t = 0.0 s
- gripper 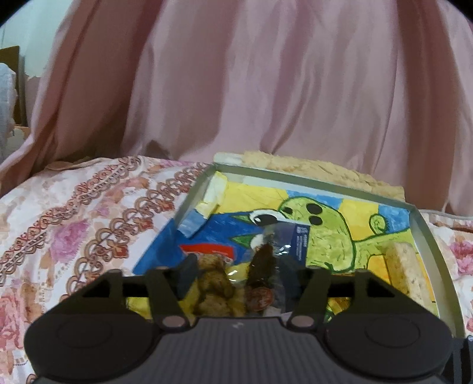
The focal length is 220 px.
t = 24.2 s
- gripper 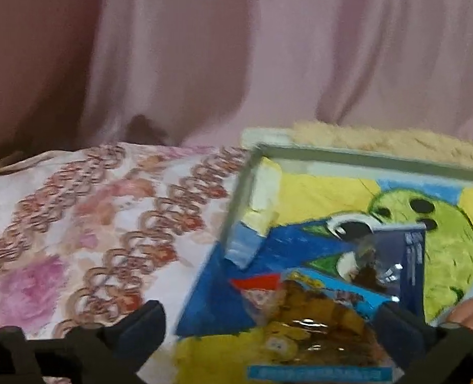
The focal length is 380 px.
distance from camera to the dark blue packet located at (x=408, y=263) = 25.6 cm
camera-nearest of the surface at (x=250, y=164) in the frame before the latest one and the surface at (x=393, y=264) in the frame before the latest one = the surface at (x=393, y=264) in the frame before the latest one
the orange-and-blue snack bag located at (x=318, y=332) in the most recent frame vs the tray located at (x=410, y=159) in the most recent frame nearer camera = the orange-and-blue snack bag
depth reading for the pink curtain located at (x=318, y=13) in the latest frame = 46.8 cm
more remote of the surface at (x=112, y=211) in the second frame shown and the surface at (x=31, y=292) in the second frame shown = the surface at (x=112, y=211) in the second frame shown
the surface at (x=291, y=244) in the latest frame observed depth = 29.5 cm
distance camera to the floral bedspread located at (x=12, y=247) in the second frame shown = 32.9 cm
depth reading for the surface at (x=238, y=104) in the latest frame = 55.0 cm
